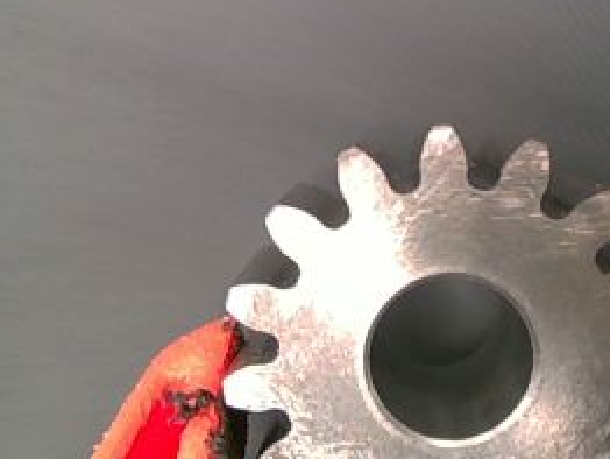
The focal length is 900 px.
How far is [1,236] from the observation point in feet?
0.412

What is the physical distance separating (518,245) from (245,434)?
0.031m

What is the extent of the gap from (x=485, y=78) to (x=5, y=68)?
0.065 meters

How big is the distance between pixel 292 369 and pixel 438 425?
14 mm

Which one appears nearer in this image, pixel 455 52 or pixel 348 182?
pixel 348 182

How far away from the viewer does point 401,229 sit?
79mm

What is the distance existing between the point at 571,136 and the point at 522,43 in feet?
0.047

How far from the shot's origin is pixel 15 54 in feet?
0.400

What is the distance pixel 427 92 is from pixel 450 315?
0.035 m

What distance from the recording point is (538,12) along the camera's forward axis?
0.383 ft

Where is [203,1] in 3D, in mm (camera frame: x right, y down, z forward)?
(-14, -31, 119)

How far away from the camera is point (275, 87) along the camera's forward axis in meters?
0.120

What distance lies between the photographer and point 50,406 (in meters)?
0.129

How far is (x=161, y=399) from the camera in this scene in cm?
8.0

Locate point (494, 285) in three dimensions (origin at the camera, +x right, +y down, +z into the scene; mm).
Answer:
(17, 5, 79)

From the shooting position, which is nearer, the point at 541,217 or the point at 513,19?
the point at 541,217

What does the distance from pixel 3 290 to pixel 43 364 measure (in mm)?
12

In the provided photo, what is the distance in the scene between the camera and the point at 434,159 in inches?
3.11

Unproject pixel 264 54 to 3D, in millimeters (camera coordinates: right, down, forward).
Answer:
(-5, -24, 120)

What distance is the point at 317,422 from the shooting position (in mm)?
81
